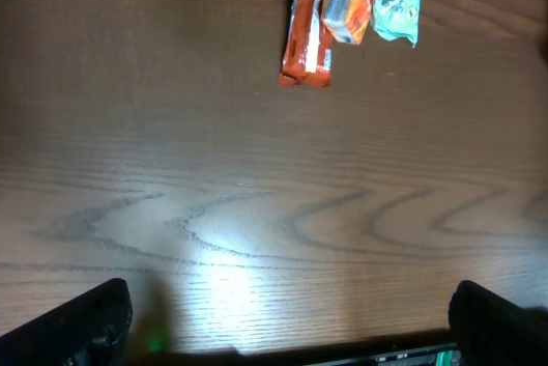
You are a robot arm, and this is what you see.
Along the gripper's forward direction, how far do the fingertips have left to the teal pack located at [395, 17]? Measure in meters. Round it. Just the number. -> 0.26
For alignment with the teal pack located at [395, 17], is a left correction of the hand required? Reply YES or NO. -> NO
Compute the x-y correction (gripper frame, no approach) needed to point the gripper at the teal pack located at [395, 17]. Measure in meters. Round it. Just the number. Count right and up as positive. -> [0.10, 0.07]
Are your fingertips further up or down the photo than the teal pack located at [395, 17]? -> down
